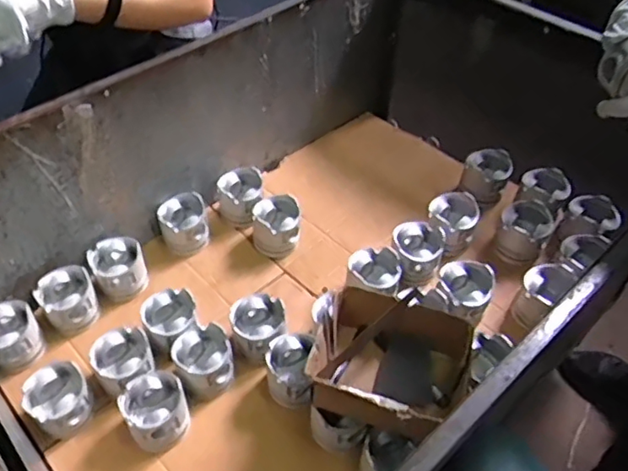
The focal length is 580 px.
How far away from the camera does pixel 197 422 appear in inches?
35.47

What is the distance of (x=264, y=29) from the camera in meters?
1.043

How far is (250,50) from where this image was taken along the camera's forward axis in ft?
3.439

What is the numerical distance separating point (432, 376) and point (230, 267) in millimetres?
446

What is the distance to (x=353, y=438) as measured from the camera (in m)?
0.840

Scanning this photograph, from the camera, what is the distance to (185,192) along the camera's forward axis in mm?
1122

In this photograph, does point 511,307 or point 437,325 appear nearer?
point 437,325

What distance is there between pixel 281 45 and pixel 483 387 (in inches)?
29.97

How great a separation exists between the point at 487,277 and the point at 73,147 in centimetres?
71.5

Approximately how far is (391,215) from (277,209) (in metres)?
0.245

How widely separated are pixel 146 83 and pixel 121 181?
182mm

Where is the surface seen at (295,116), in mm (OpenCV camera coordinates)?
(-40, -256, 1243)

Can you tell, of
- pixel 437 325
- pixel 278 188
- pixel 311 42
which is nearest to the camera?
pixel 437 325

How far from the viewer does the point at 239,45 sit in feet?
3.355

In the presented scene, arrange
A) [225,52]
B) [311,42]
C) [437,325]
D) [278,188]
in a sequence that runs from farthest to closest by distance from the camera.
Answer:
[278,188] → [311,42] → [225,52] → [437,325]

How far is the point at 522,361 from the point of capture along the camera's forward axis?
579 millimetres

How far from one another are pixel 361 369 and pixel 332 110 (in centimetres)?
67.2

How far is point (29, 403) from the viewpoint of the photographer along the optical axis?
0.859 metres

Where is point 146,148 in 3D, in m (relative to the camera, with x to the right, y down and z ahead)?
(-0.299, -0.156, 1.018)

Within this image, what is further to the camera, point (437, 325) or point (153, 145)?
point (153, 145)

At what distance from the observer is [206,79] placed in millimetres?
1024

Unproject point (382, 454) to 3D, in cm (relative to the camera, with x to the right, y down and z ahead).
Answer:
(9.5, 30.4, 82.2)
